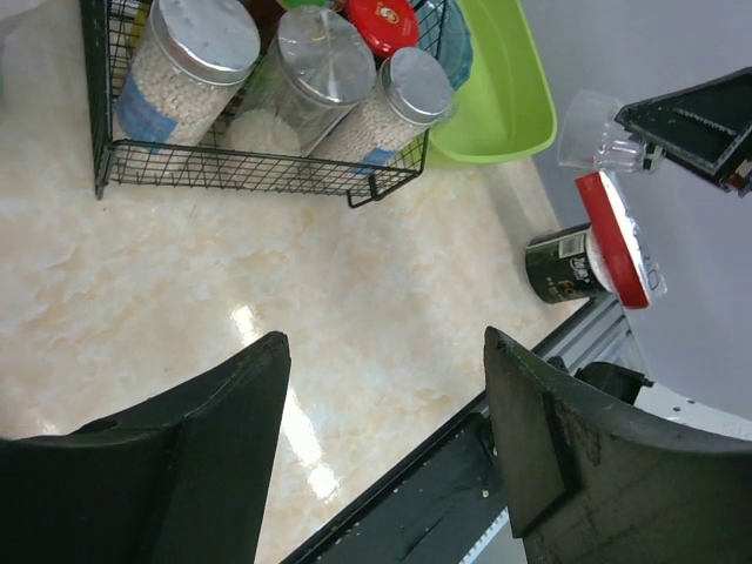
Operator: If the red-lidded jar at (384, 22) were put where the grain jar at (196, 52) is and the grain jar at (196, 52) where the red-lidded jar at (384, 22) is, would the grain jar at (196, 52) be moving toward the camera?
Robot: no
Operator: In a camera frame with z pointing forward, is the z-offset from the red-lidded jar at (384, 22) to the grain jar at (196, 52) negative or positive?
Robot: negative
Operator: If you stood facing the lens, would the red-lidded jar at (384, 22) be on your right compared to the grain jar at (196, 52)?
Robot: no
Operator: From the camera's view, is it untrue that the red-lidded jar at (384, 22) is not to the left of the grain jar at (196, 52)?
Robot: no
